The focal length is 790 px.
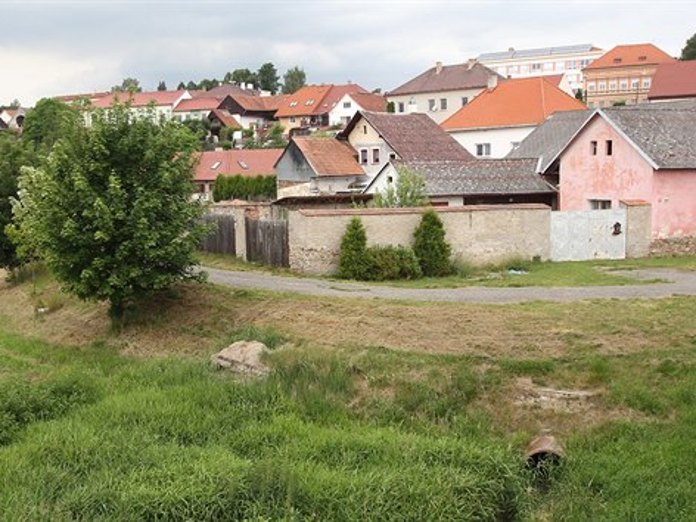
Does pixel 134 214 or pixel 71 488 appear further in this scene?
pixel 134 214

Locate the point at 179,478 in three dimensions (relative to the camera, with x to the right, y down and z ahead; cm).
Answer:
(-209, 269, 993)

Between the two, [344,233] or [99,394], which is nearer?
[99,394]

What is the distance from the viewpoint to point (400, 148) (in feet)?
145

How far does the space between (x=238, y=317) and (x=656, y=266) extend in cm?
1365

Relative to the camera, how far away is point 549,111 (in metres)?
52.0

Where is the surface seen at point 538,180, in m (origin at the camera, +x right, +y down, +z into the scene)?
(7.94, -3.34, 32.68)

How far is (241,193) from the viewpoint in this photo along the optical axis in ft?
175

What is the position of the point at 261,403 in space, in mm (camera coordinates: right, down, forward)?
(-1393, 2305, 12935)

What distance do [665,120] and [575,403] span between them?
2033 centimetres

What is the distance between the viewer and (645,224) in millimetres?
26513

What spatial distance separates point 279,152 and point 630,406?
52566 mm

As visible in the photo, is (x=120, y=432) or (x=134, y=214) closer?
(x=120, y=432)

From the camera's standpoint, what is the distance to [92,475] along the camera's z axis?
10321 millimetres

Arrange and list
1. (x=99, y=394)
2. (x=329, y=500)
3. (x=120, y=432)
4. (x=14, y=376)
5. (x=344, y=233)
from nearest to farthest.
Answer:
(x=329, y=500)
(x=120, y=432)
(x=99, y=394)
(x=14, y=376)
(x=344, y=233)

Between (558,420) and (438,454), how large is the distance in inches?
96.2

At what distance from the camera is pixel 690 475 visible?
10108mm

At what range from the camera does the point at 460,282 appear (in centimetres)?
2258

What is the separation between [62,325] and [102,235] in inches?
199

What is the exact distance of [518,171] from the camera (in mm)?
33149

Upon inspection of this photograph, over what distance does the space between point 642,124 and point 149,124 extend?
18.1 meters

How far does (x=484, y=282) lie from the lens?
22349 millimetres

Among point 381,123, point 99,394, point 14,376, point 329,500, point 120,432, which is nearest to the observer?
point 329,500
